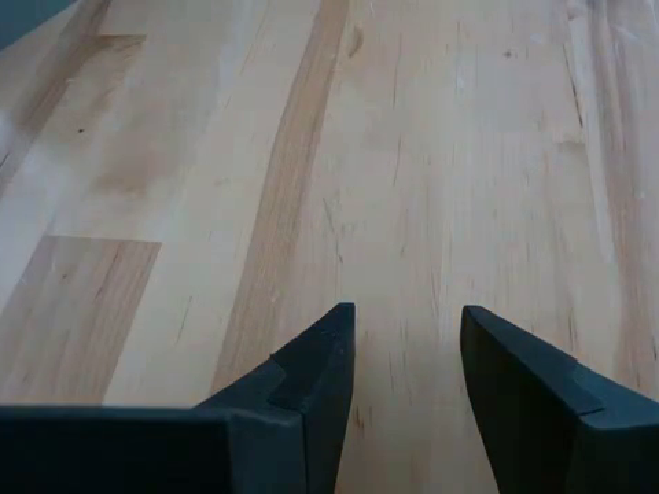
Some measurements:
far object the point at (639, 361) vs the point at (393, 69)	The point at (393, 69)
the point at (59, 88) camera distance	193 mm
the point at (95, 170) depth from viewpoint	167 mm
